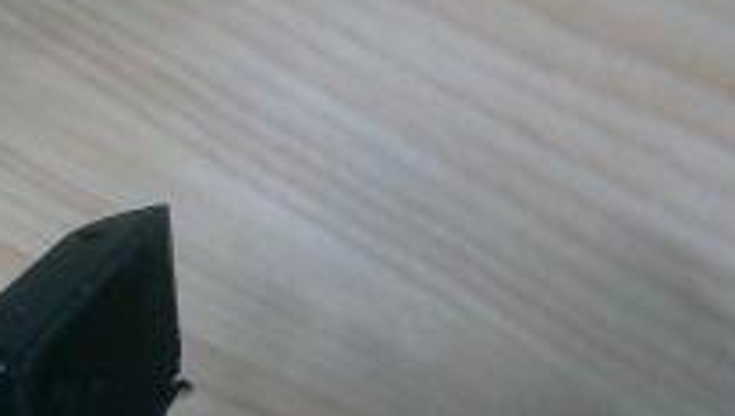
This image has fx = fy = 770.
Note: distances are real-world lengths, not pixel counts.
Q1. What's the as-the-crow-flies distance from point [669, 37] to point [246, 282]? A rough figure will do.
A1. 0.10 meters

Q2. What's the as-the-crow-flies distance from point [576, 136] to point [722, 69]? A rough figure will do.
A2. 0.04 meters

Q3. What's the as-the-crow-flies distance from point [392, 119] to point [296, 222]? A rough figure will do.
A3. 0.03 meters

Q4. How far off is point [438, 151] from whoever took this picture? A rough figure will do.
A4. 0.15 meters

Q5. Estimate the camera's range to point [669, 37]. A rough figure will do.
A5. 0.16 meters

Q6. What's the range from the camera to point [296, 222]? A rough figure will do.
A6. 0.14 meters

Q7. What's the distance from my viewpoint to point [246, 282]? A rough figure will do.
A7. 0.14 meters

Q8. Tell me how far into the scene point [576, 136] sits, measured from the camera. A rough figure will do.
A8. 0.15 meters

